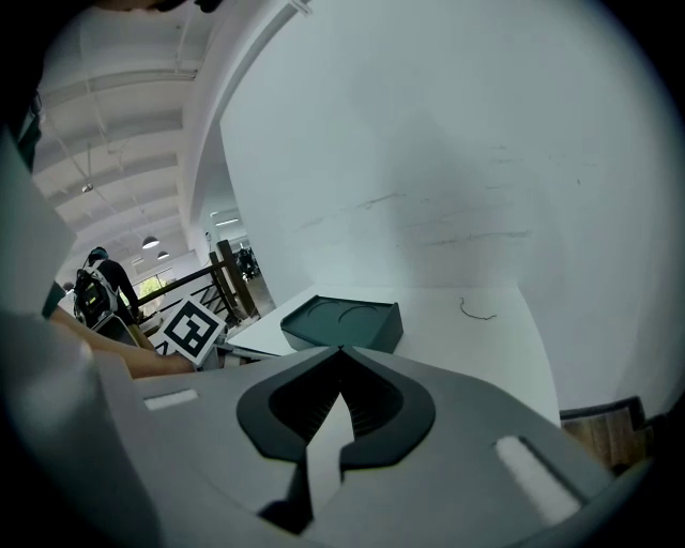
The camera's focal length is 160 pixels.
Which is nearer in depth, the spot at (423,163) or the spot at (339,212)?
A) the spot at (339,212)
B) the spot at (423,163)
B
What's the length of the vector from the spot at (368,336) to the spot at (395,178)?
A) 40 centimeters
B) 177 centimeters
C) 85 centimeters
A
What depth does the camera see the spot at (368,336) at?
A) 16 centimeters
B) 43 centimeters
C) 26 centimeters
D) 9 centimeters
C
what is distance of the spot at (454,267) to the camera
A) 76 centimeters
B) 40 centimeters
B
Tell me if the spot at (395,178) is farther away than the spot at (269,320).
A) No
B) Yes
A
Tell me the distance between the spot at (451,151) and the spot at (269,320).
A) 20 centimeters
B) 11 centimeters
C) 39 centimeters
D) 75 centimeters
D
Give the depth of the spot at (451,151) relative to the camera.
A) 47 centimeters
B) 18 centimeters
C) 12 centimeters
D) 29 centimeters
D
